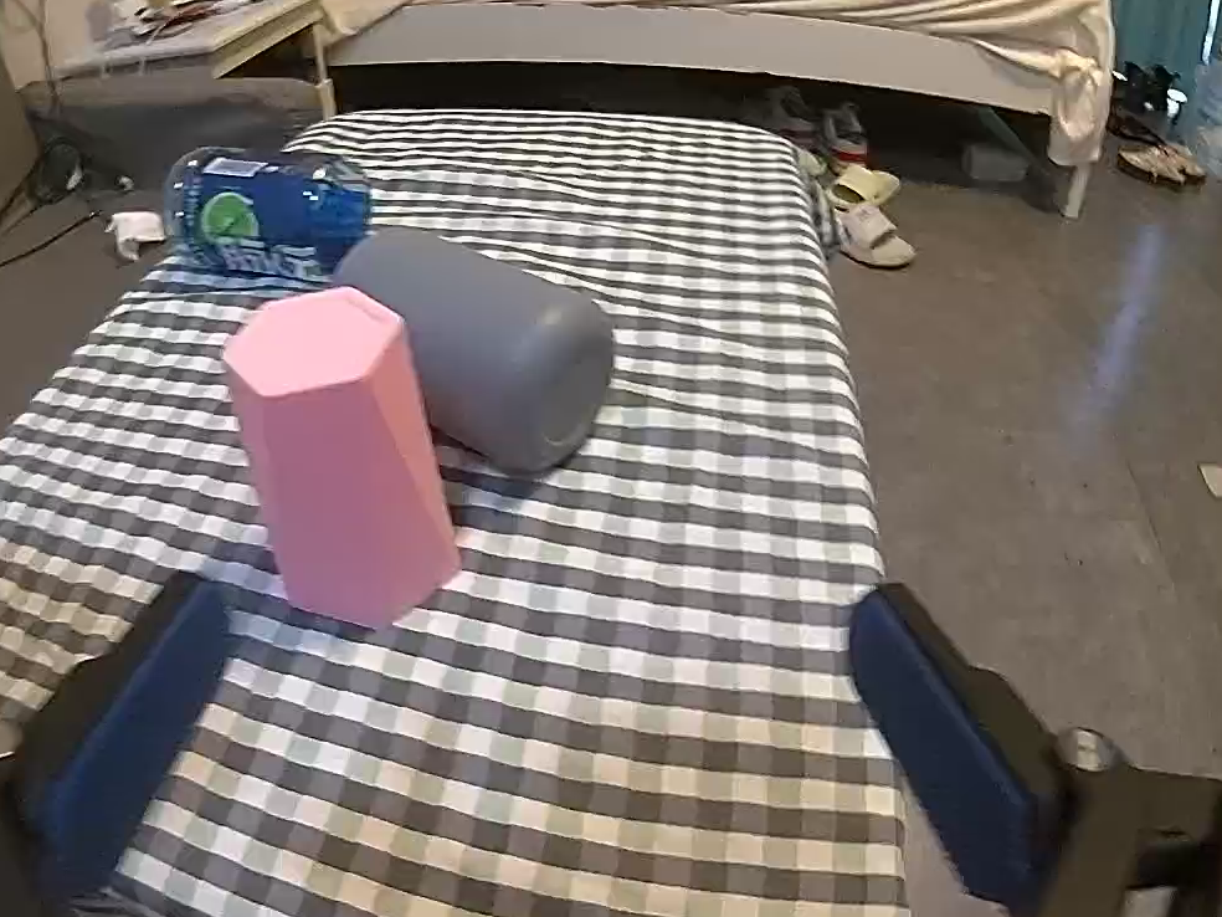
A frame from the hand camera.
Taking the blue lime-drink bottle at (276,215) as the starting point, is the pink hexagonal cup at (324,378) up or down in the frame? Down.
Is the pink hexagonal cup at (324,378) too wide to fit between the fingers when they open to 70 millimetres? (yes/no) No.
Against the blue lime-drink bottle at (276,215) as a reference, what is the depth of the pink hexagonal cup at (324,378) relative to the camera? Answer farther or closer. Closer.
